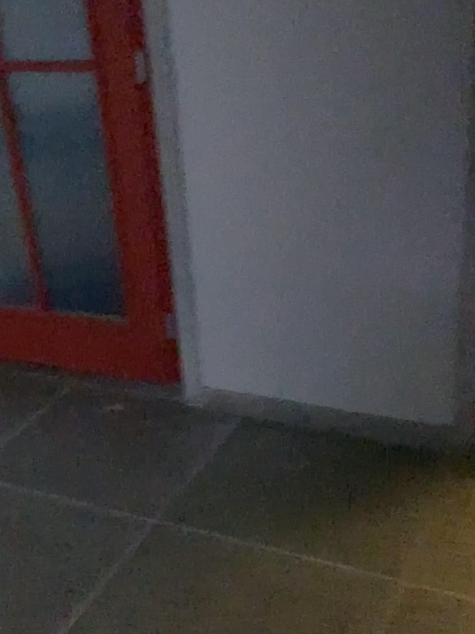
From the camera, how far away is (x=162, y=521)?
8.58 ft

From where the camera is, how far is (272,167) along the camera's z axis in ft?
8.97

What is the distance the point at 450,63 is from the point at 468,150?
0.76ft

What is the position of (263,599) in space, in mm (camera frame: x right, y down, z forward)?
(65, 709, 2300)

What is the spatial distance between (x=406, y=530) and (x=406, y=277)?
72 centimetres

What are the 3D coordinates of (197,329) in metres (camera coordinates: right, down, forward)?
(-0.13, 0.04, 3.08)

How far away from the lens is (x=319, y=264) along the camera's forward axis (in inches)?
110

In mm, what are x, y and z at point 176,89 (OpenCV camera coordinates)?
(-181, -664, 2760)

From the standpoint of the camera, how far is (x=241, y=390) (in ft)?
10.2

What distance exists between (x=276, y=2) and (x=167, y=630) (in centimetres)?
165

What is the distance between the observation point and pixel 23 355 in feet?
11.6

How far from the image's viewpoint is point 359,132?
2585mm

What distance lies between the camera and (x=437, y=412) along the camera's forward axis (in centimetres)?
285

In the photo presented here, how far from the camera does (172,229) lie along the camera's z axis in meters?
2.95

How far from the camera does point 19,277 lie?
3937mm
